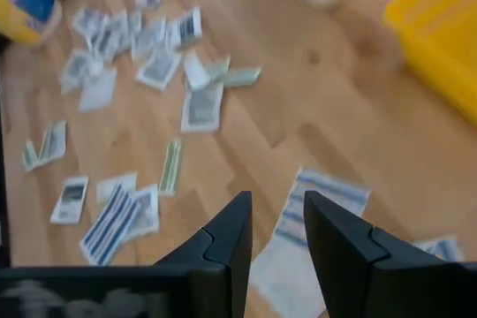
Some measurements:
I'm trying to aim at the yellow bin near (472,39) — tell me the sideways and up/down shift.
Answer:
right: 15.7 cm, up: 6.3 cm
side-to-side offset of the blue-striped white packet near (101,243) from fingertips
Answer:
left: 18.2 cm
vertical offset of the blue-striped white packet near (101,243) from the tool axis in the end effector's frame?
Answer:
down: 14.3 cm
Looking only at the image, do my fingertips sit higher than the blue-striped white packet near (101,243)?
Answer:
yes
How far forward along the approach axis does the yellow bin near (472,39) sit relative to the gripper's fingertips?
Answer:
14.5 cm
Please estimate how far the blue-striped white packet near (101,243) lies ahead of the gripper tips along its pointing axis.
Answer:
16.4 cm
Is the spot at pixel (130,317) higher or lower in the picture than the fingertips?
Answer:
lower
